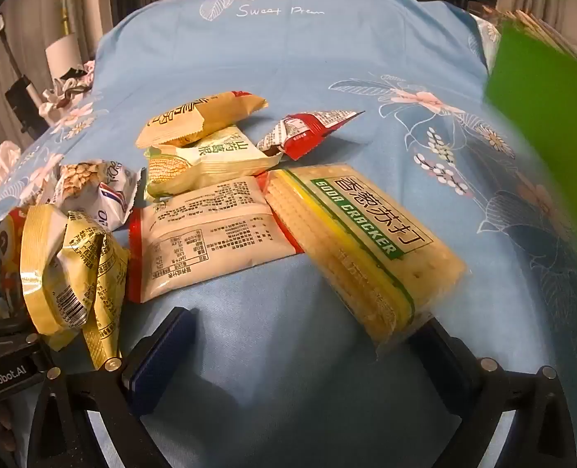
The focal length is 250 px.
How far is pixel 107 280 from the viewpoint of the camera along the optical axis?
0.09 m

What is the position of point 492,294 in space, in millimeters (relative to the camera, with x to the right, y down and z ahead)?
(115, 34, 107)

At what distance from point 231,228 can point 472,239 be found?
0.15 metres

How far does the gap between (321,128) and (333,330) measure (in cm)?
11.8

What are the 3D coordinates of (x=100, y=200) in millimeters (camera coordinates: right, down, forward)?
(-124, -22, 133)

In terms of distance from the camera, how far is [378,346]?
86 mm

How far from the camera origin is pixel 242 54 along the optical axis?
1.326 ft

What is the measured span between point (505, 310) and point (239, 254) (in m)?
0.15

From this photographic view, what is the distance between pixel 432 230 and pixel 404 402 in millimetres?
101

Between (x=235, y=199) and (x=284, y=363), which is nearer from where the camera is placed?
(x=284, y=363)

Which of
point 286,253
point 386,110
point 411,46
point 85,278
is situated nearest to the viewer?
point 85,278

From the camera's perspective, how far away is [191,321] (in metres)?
0.10

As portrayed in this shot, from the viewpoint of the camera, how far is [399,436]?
0.227 feet

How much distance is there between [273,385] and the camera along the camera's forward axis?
0.09 meters

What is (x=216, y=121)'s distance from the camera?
0.17m

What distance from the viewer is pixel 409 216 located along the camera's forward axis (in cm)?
11.7

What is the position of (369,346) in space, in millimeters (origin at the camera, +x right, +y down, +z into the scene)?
(34, 48, 96)

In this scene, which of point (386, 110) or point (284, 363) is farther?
point (386, 110)

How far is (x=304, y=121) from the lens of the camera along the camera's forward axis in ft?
0.50

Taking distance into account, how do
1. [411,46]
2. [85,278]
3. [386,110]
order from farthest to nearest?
1. [411,46]
2. [386,110]
3. [85,278]

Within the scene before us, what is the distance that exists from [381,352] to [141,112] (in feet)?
1.20

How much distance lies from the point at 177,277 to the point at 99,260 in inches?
1.50

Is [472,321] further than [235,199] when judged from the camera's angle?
No
